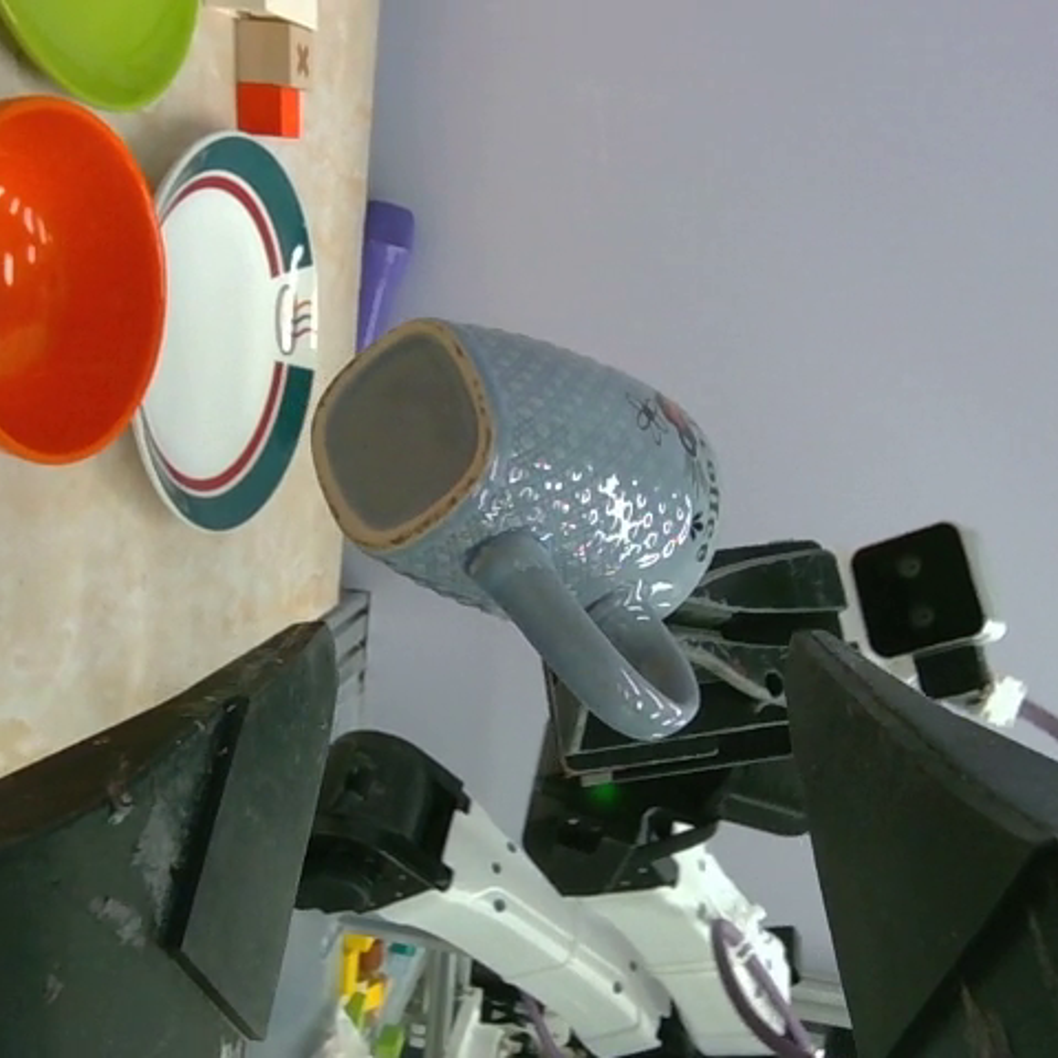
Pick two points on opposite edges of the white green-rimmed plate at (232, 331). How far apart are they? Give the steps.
Real span: about 20.1 cm
Edges: (213, 530), (250, 138)
Apparent span = sqrt((250 - 213)^2 + (530 - 138)^2) = 394 px
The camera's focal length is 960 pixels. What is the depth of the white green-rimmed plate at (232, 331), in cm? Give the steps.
Depth = focal length * real span / apparent span = 960 * 20.1 / 394 = 49.0 cm
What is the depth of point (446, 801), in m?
0.511
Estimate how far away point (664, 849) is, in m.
0.418
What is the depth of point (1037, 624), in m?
0.745
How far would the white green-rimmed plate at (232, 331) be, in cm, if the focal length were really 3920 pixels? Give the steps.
Depth = focal length * real span / apparent span = 3920 * 20.1 / 394 = 200.0 cm
